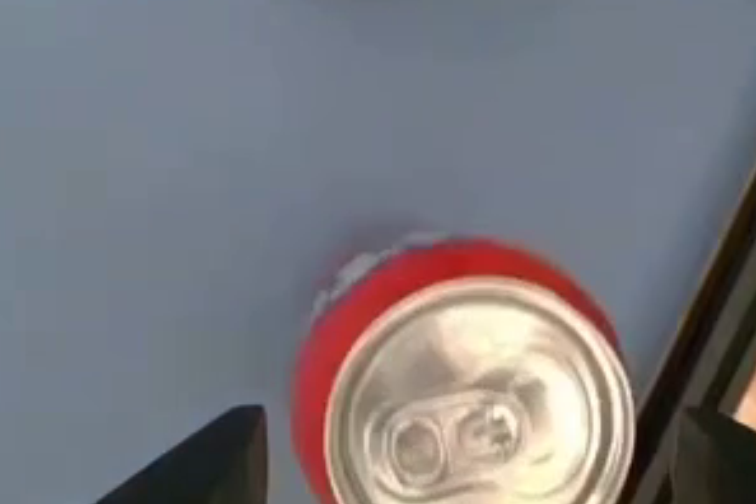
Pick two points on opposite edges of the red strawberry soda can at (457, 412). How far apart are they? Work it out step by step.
Actual size ≈ 6.0 cm
Opposite edges: (294, 412), (632, 412)
Size in the image = 632 − 294 = 338 px
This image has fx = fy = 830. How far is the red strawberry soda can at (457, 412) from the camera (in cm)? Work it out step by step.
Depth = focal length × actual size ÷ size in the image = 830 × 6.0 ÷ 338 = 14.7 cm
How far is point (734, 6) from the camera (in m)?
0.26
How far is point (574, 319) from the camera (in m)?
0.14
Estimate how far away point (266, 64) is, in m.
0.24
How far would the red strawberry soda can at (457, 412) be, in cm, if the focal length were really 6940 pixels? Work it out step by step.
Depth = focal length × actual size ÷ size in the image = 6940 × 6.0 ÷ 338 = 123.2 cm
